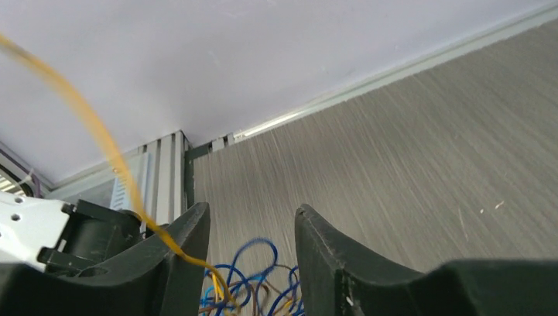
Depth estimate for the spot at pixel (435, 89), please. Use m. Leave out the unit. 0.479
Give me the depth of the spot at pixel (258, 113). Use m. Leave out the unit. 0.621
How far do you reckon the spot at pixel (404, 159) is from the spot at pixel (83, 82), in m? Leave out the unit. 0.485
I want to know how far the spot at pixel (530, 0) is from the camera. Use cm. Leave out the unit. 58.6
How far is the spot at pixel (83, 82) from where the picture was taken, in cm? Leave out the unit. 51.2
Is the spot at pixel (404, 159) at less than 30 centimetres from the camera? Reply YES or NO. NO.
